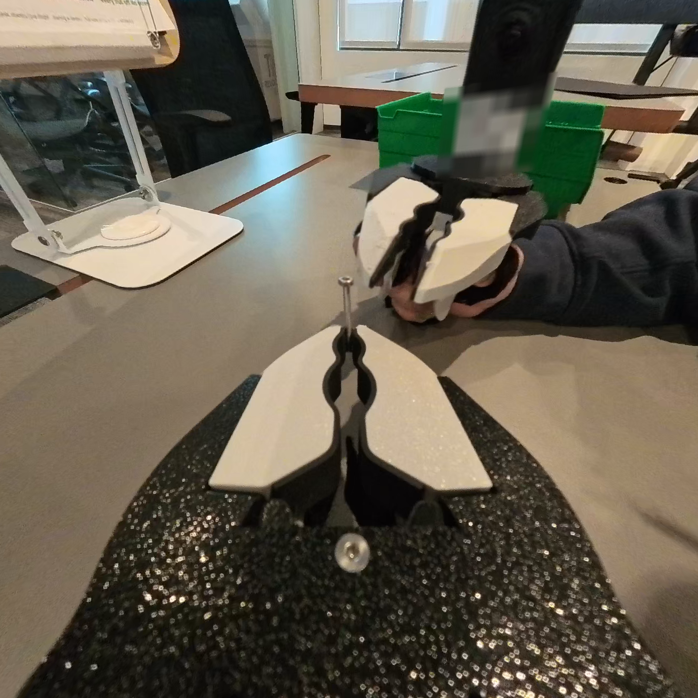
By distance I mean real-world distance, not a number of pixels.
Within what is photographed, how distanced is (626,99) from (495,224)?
79.5 cm

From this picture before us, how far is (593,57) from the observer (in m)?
2.603

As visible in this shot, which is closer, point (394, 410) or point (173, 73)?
point (394, 410)

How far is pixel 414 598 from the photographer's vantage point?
0.146ft

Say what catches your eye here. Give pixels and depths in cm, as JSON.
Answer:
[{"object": "white stand", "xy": [132, 241], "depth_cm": 33.2}, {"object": "thin silver screw", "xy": [347, 304], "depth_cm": 14.3}, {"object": "grey table", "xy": [151, 358], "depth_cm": 22.3}, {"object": "dark sleeve", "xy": [604, 264], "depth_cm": 22.7}]

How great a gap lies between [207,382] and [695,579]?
282mm

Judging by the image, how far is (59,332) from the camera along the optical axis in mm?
241

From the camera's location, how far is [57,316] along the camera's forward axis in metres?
0.256

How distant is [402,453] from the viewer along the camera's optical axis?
2.79 inches

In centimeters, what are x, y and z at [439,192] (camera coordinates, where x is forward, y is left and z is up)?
(17.7, -5.5, 9.5)

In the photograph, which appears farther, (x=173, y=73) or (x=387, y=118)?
(x=173, y=73)

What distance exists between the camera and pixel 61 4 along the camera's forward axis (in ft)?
0.798

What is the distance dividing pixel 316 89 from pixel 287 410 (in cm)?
87.9

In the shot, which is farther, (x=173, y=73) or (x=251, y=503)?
(x=173, y=73)

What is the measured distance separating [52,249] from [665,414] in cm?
56.1

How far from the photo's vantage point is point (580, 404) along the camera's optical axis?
0.200 m

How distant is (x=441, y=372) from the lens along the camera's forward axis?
21.8 cm

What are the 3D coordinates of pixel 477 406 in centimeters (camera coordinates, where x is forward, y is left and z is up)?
(8.5, -3.7, -1.7)
